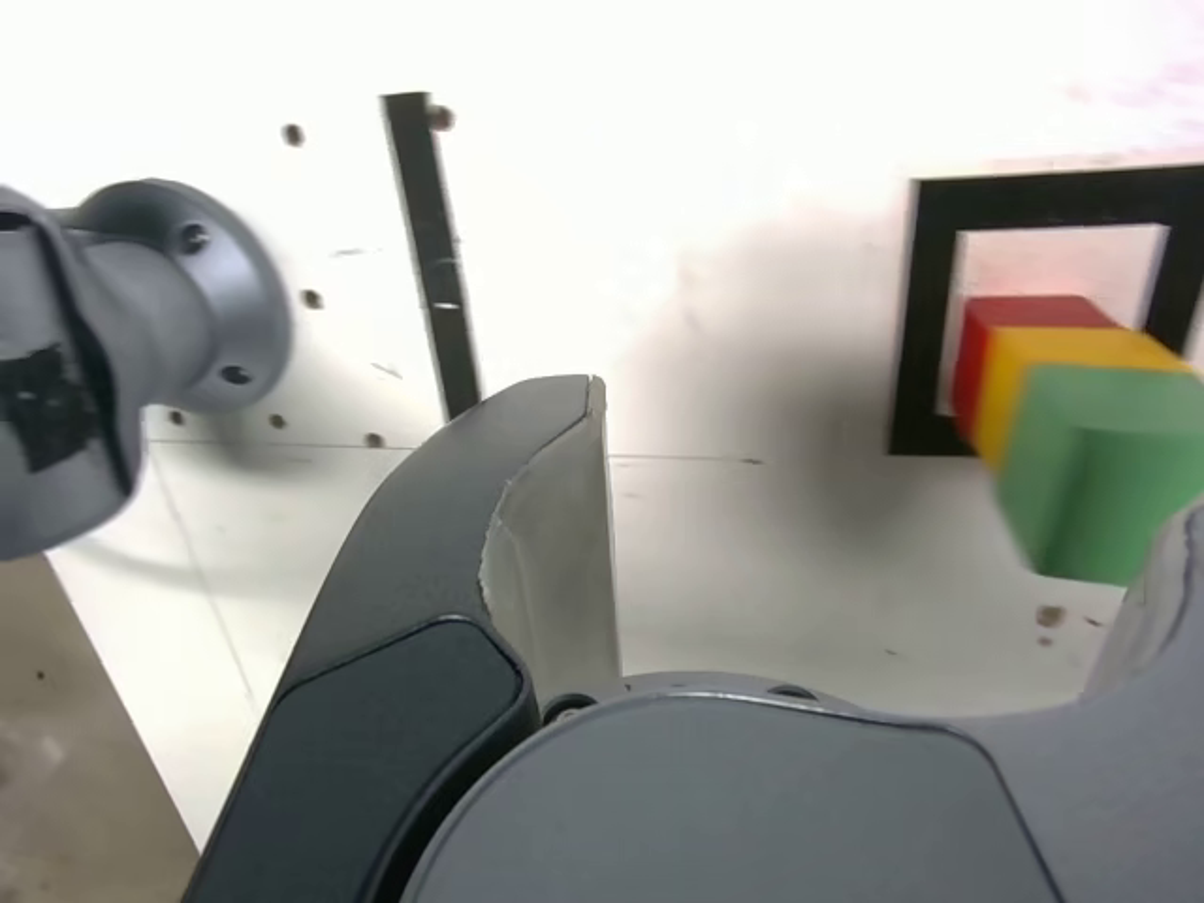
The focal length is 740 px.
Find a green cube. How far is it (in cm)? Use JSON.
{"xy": [1105, 446], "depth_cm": 16.3}
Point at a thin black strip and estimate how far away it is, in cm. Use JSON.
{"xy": [416, 155], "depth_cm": 28.1}
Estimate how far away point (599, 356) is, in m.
0.30
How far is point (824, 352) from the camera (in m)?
0.28
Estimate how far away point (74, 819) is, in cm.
200.5
